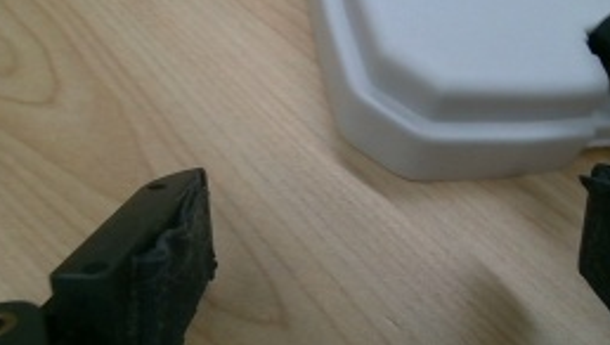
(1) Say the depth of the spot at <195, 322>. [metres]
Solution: Roughly 0.107 m
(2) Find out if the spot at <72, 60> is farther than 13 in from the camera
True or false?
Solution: False
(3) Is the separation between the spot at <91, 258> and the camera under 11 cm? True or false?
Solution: True
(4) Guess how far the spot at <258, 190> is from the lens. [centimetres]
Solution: Roughly 12.2 cm
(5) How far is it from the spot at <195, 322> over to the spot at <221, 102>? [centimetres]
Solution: Roughly 5.4 cm
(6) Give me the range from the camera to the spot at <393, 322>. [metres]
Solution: Roughly 0.109 m
